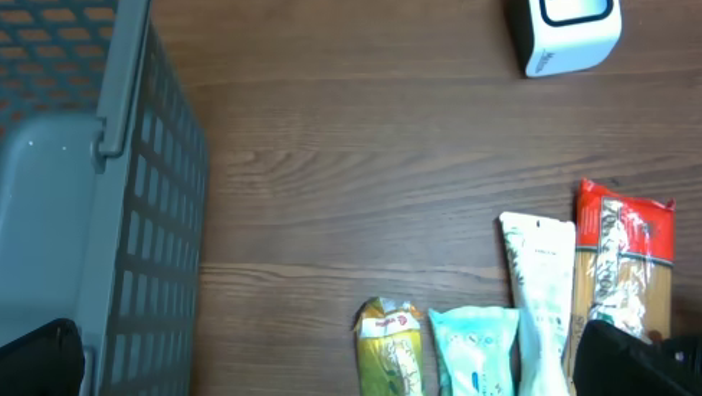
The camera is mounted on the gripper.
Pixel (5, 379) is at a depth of 7 centimetres.
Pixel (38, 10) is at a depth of 34 centimetres.
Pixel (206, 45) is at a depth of 55 centimetres.
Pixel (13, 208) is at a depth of 47 centimetres.
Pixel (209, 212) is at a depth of 50 centimetres.
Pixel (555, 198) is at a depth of 50 centimetres.
